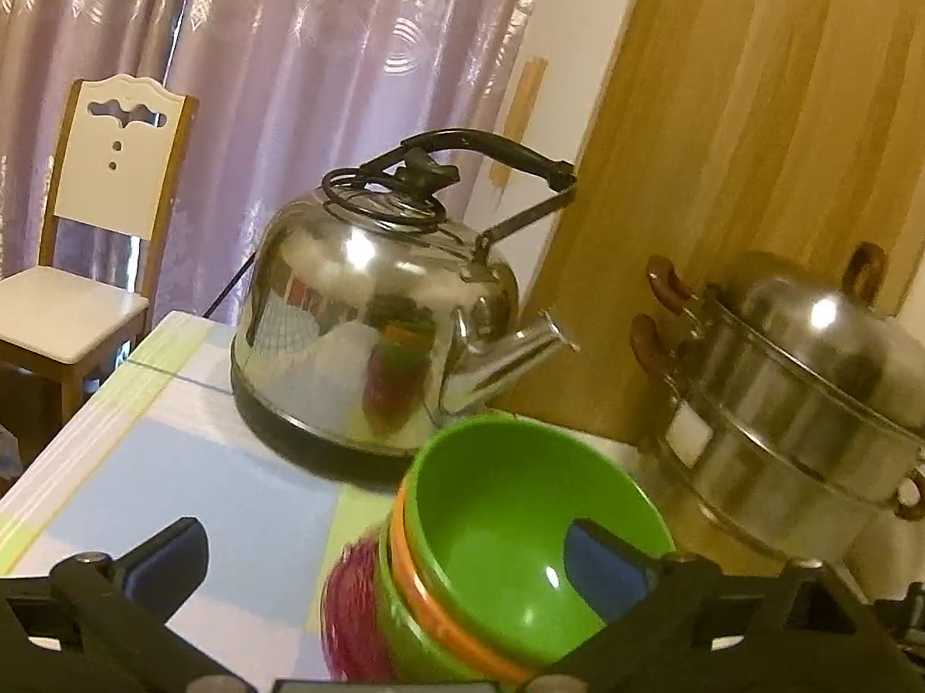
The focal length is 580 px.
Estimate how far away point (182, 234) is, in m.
1.408
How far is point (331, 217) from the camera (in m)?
0.410
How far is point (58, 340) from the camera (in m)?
1.091
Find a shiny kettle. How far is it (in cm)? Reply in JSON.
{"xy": [382, 310], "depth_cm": 40.0}
